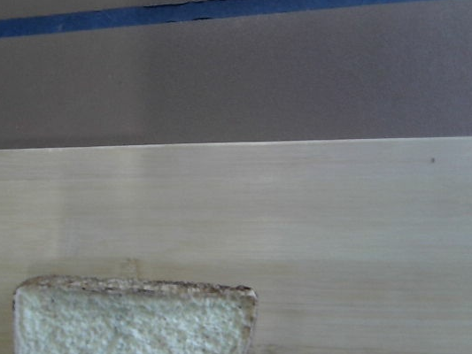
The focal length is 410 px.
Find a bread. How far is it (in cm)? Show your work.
Position in the image: (73, 317)
Endpoints: (15, 331), (251, 331)
Span in the image = 251 - 15 = 236 px
Physical span ~ 10.8 cm
Distance = focal length * physical span / span in the image = 410 * 10.8 / 236 = 18.8 cm
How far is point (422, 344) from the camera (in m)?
0.182
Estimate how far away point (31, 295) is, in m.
0.189
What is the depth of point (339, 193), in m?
0.189
